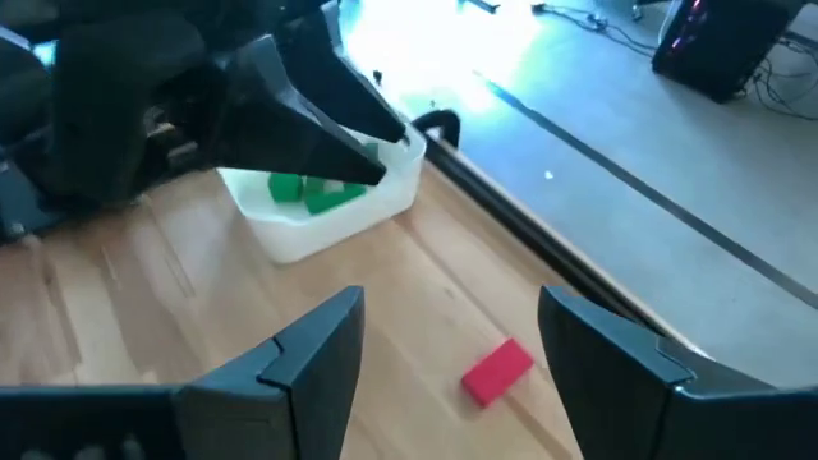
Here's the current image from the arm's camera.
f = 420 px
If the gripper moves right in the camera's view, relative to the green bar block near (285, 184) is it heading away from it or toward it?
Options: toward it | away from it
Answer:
away from it
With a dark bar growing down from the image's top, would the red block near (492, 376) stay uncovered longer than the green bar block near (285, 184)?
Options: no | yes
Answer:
yes
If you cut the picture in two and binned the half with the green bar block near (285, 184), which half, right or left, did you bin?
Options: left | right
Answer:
left
